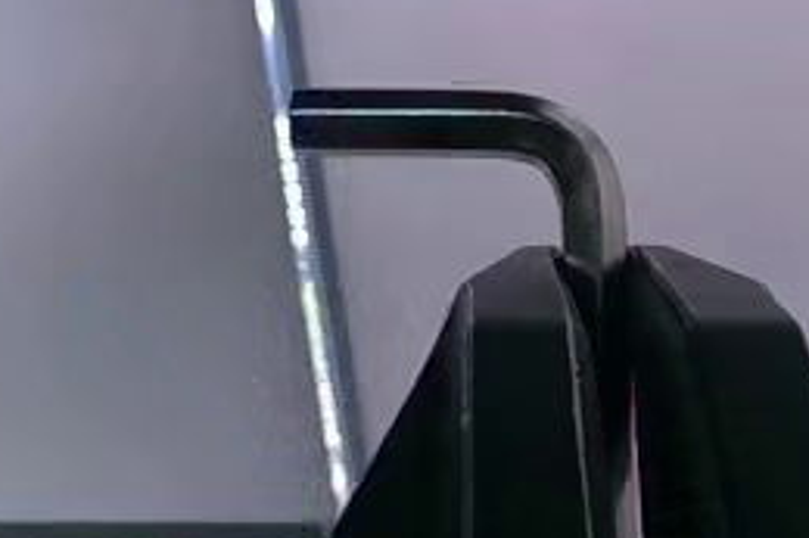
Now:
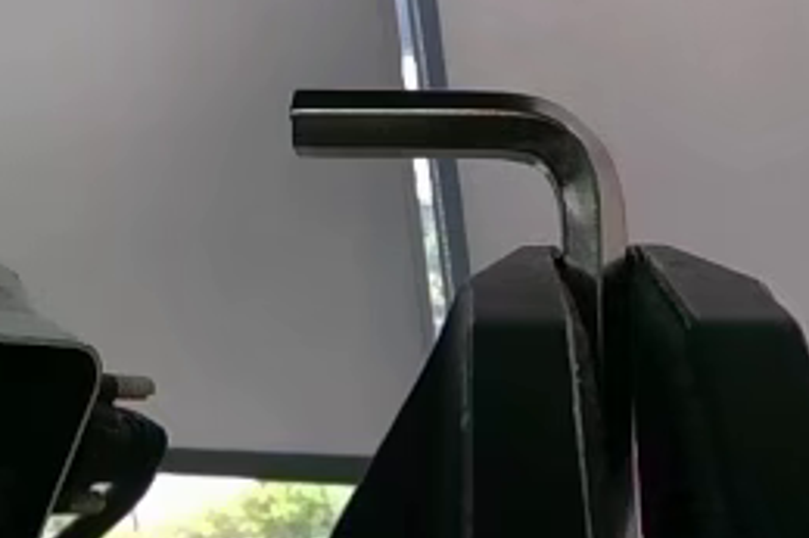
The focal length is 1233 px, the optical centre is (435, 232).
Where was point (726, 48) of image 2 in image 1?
[593, 101]
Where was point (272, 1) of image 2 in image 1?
[144, 62]
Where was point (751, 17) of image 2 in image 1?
[615, 70]
